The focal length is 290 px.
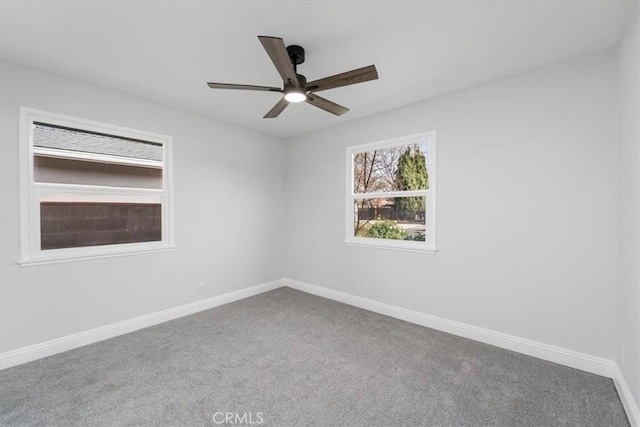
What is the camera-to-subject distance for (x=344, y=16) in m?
1.88

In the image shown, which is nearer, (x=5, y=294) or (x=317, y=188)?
(x=5, y=294)

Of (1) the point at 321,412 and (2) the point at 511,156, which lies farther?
(2) the point at 511,156

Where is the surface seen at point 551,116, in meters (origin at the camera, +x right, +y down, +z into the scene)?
(2.01, -0.84, 2.49)

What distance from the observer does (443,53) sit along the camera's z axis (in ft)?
7.61

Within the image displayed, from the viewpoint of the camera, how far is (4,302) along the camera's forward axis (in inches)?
95.4

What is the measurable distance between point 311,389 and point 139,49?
2953mm

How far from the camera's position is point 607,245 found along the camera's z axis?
2.27m

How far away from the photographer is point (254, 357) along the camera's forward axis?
260cm

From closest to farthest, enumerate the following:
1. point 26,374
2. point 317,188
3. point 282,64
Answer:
point 282,64, point 26,374, point 317,188

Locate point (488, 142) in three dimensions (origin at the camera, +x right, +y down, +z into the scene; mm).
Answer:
(1667, -703, 2838)

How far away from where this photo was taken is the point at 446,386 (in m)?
2.17

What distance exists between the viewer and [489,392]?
2.09 meters

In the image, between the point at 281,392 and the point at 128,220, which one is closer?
the point at 281,392

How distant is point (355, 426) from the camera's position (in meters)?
1.78

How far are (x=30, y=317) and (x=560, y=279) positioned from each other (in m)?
4.64

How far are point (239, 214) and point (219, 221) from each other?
0.34 m

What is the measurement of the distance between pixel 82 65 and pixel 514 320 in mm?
4539

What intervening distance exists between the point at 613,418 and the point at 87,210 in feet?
15.1

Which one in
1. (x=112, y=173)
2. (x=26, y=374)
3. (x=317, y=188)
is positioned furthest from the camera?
(x=317, y=188)

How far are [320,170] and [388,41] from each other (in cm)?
238

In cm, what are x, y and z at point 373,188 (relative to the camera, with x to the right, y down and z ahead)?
(73, -34, 392)

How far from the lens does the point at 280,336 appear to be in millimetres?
3021
